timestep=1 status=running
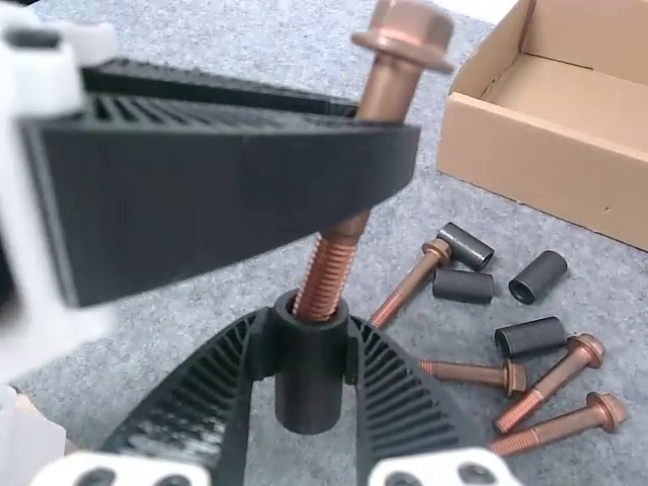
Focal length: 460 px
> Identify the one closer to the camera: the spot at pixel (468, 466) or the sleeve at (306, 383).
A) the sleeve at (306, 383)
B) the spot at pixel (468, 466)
B)
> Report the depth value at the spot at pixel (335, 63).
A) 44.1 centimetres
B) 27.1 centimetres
A)
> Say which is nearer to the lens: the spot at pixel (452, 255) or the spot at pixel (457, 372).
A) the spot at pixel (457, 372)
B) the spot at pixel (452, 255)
A)
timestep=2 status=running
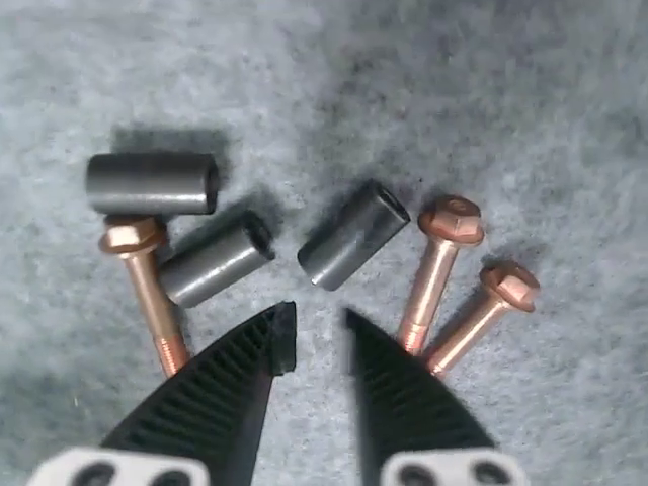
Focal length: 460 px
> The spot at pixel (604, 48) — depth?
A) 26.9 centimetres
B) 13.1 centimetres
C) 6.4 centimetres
B)
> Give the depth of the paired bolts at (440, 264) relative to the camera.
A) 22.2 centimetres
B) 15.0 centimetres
B)
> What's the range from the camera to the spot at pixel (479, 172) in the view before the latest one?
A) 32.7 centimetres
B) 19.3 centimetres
A)
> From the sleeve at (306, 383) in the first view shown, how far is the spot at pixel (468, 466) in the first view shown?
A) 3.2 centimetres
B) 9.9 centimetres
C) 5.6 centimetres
C)
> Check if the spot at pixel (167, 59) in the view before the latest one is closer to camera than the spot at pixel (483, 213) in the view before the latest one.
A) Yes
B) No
B)
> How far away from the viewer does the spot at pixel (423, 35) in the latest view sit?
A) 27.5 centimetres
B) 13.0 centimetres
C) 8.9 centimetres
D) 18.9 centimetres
B)
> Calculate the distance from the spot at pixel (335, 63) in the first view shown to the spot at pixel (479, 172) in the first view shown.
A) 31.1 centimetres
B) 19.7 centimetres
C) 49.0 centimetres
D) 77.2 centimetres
B)
